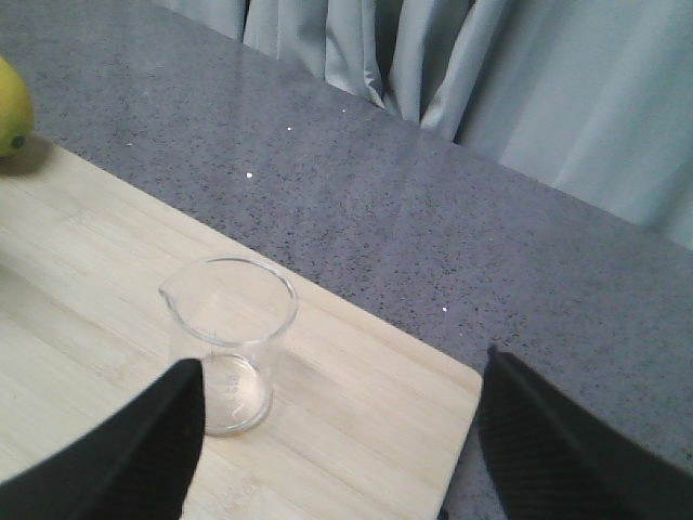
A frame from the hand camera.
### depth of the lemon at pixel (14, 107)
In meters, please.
0.311

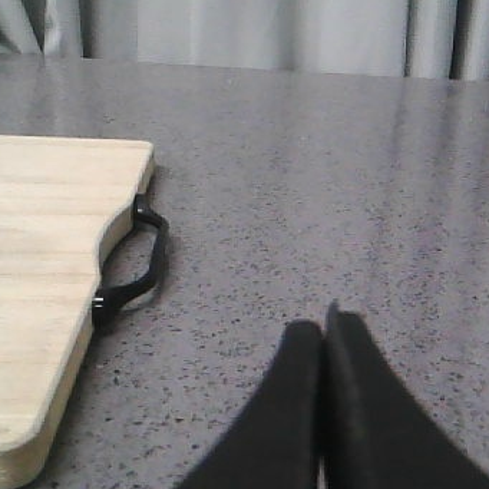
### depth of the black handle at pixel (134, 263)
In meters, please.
0.347

